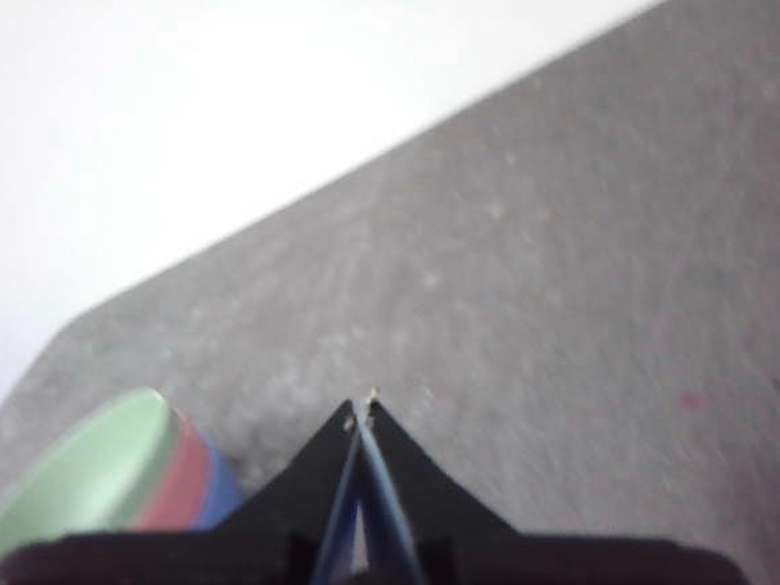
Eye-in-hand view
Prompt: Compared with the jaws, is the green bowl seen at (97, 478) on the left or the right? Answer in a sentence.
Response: In this image, the green bowl seen at (97, 478) sits on the gripper's left.

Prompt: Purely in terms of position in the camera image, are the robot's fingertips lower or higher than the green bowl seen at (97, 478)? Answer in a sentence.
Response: In the camera image, the robot's fingertips appear higher than the green bowl seen at (97, 478).

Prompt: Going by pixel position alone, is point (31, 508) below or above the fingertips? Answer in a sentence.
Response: In the image, point (31, 508) is below the fingertips.

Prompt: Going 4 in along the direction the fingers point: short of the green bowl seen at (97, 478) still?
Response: yes

